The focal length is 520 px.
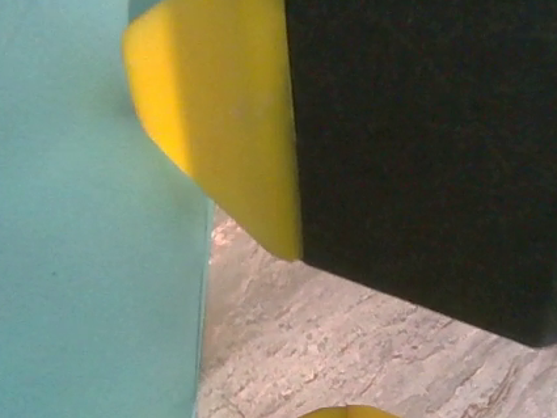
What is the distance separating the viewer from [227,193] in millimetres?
66

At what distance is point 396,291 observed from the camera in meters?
0.060

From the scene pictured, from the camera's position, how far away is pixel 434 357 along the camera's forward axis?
0.149m

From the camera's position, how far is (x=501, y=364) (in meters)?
0.174

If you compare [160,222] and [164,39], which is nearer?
[164,39]

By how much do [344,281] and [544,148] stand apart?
0.253ft

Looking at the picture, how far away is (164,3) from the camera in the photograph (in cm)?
6.3

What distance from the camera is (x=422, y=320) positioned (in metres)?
0.141

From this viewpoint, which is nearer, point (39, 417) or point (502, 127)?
point (502, 127)

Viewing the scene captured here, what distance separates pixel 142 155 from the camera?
0.290ft

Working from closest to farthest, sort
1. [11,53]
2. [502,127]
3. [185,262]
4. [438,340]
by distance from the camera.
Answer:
[502,127] → [11,53] → [185,262] → [438,340]

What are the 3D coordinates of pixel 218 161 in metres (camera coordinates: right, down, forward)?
(-0.007, -0.006, 0.065)

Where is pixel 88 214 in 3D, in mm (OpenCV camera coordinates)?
(-30, 1, 85)

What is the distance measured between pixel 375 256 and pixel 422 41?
0.079ft

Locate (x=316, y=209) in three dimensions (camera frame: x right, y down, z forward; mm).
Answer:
(4, 0, 58)

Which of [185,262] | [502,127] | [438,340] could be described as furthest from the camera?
[438,340]

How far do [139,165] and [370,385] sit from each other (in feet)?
0.280

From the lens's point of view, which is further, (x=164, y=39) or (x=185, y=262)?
(x=185, y=262)

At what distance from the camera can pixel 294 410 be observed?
120 mm

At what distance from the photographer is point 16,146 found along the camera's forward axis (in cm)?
7.8

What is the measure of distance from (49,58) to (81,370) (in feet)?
0.164

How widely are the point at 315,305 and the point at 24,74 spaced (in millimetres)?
72

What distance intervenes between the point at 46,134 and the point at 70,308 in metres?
0.028
